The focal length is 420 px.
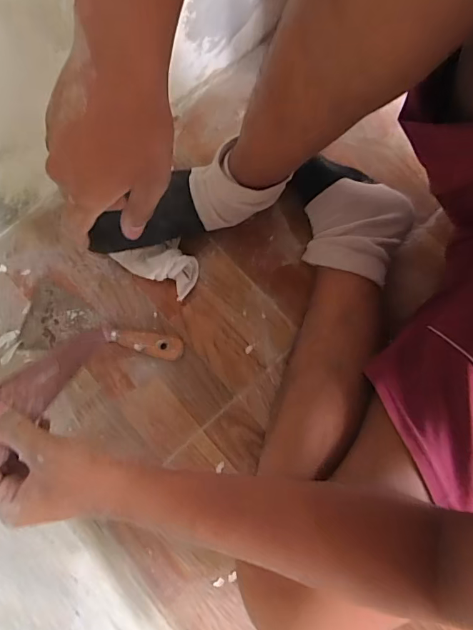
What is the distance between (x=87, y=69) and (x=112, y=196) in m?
0.07

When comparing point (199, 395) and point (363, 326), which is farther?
point (199, 395)

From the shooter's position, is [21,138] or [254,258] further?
[254,258]

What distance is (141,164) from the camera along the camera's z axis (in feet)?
0.86

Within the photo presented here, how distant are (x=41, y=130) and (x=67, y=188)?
10.10 inches

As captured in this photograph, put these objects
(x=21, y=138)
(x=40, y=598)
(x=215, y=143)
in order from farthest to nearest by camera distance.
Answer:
(x=215, y=143), (x=21, y=138), (x=40, y=598)

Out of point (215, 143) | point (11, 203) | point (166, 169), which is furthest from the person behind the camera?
point (215, 143)

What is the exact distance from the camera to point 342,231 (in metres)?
0.51

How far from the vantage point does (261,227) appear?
0.57m

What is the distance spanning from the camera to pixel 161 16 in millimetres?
216

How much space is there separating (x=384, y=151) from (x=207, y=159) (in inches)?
9.96

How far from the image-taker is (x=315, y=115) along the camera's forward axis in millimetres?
342

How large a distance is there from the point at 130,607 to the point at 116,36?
479mm

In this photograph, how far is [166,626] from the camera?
45.4 cm

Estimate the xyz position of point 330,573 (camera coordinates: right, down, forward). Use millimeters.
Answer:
(67, 184, 302)

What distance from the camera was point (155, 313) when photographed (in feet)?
1.78

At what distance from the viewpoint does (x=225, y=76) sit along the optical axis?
610 millimetres

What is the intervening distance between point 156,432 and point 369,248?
33.6cm

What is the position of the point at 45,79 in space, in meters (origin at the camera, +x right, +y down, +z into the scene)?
(-0.191, -0.236, 0.424)

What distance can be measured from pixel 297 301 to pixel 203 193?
0.602 feet

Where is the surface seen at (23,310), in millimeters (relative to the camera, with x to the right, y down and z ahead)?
(-268, -6, 535)

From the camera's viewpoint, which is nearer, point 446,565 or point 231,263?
point 446,565

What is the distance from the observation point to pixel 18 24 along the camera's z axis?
0.37 meters
